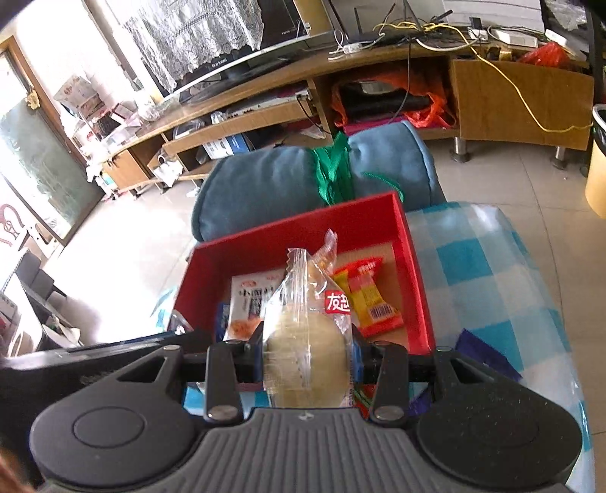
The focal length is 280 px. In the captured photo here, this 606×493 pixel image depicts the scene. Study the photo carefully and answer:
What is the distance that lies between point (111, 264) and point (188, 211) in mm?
573

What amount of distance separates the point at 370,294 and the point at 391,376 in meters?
0.210

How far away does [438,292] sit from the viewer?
27.8 centimetres

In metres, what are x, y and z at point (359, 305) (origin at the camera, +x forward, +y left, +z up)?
(0.280, -0.055, -0.042)

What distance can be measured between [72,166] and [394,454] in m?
3.128

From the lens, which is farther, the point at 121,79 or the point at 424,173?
the point at 121,79

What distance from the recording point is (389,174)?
34.9 cm

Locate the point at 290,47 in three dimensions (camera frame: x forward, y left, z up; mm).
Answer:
(902, 59, 884)

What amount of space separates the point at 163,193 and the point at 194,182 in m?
0.392

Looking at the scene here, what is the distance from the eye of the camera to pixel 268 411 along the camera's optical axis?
5.7cm

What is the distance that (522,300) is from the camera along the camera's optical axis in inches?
9.05

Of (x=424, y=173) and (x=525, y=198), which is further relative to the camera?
(x=525, y=198)

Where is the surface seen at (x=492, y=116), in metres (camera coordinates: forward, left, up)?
(0.544, -0.495, 0.387)

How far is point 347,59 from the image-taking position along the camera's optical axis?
61.4cm

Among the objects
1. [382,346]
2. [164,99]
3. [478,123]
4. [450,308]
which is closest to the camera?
[382,346]

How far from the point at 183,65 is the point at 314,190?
1022 mm

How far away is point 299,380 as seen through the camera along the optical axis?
0.100 meters

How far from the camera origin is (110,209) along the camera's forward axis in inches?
73.04

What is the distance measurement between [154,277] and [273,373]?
106.9 centimetres

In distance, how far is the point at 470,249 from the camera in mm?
290

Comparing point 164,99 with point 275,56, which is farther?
point 164,99

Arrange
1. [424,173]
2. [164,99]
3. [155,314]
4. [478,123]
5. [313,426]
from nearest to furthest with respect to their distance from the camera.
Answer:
[313,426] < [424,173] < [155,314] < [478,123] < [164,99]

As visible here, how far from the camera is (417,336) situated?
0.794 feet
